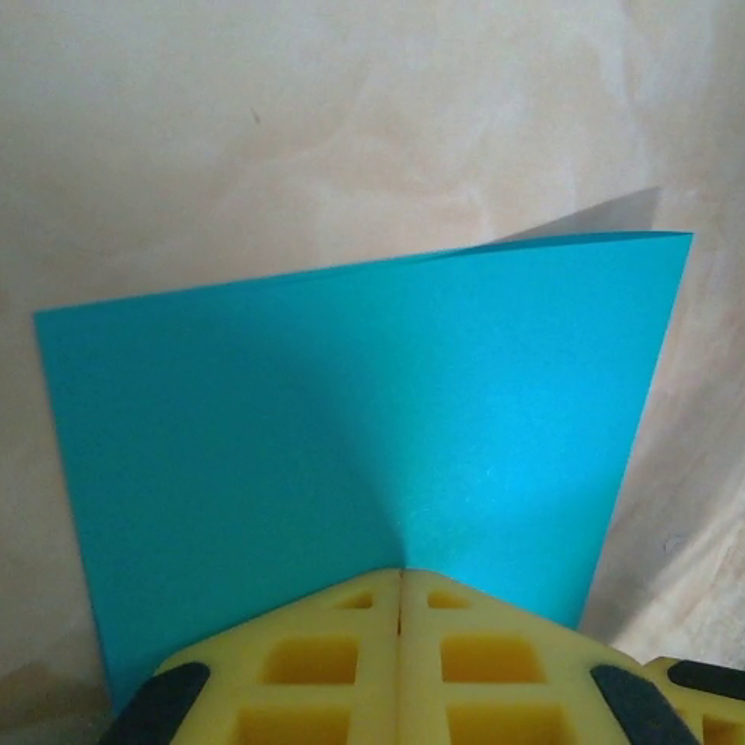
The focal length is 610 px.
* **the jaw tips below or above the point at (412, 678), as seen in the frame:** above
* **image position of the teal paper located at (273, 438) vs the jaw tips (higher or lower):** higher
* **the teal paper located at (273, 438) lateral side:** left
